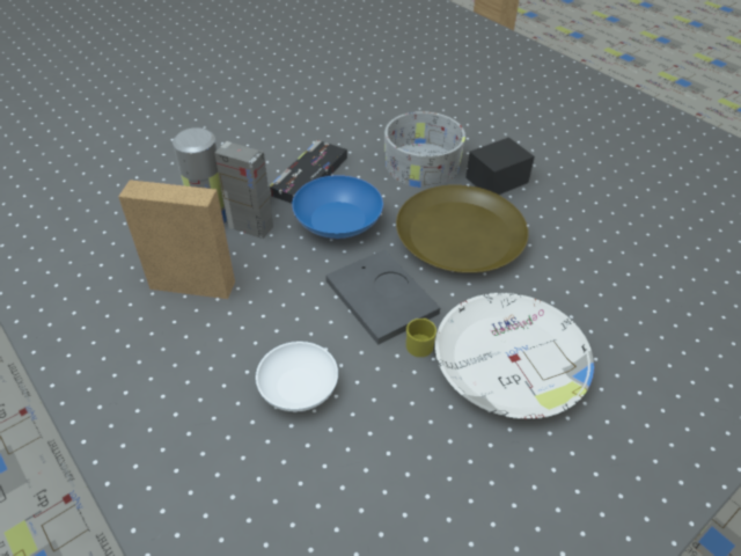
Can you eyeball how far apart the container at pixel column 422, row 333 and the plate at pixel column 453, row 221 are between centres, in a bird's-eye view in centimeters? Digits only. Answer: 20.4
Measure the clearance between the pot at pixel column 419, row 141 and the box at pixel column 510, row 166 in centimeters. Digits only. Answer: 1.3
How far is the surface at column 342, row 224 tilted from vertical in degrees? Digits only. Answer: 90
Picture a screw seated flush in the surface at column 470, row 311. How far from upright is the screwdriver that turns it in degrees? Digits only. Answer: 41
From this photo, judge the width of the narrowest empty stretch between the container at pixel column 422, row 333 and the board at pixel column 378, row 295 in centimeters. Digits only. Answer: 1.1
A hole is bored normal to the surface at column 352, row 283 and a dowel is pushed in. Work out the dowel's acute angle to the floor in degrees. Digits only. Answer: 90
